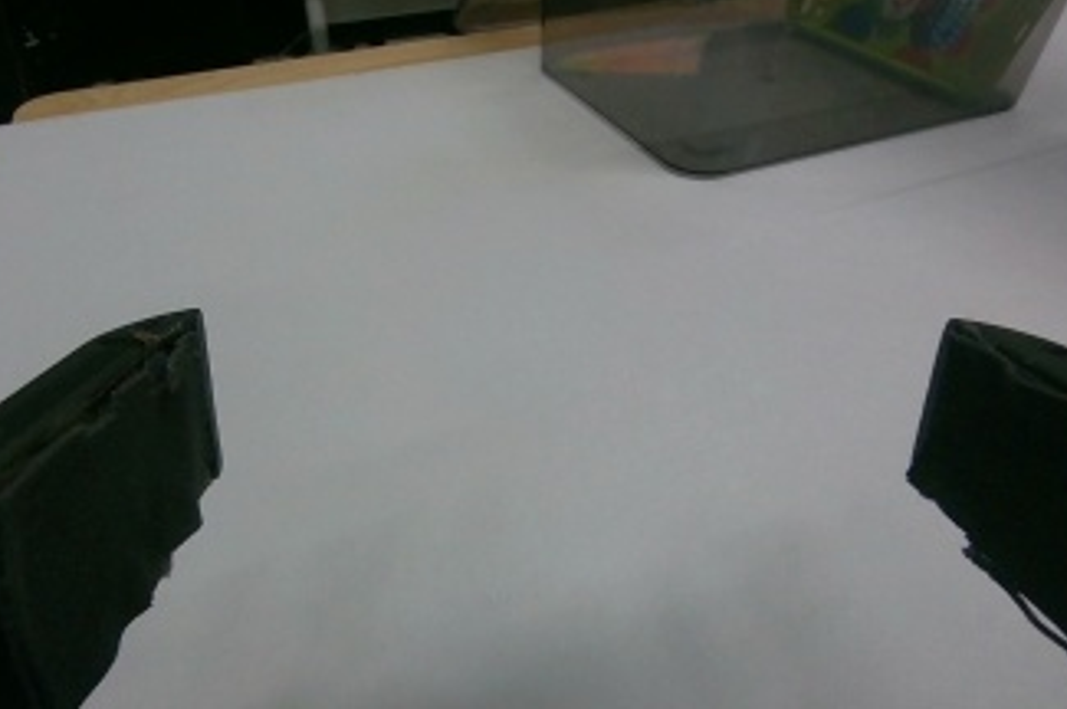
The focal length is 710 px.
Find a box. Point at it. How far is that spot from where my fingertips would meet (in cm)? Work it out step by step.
Where the fingertips would meet: pixel (564, 356), depth ≈ 11.2 cm
Box: pixel (723, 83), depth ≈ 29.1 cm
Forward = object depth − fingertip depth = 29.1 − 11.2 = 17.9 cm
Right of the fingertips ≈ 8.3 cm
Down from the fingertips ≈ -10.1 cm
Total distance = √(forward² + right² + down²) = √(17.9² + 8.3² + (-10.1)²) = 22.2 cm
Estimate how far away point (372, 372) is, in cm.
22.5
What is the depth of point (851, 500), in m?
0.187
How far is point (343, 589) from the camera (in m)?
0.168
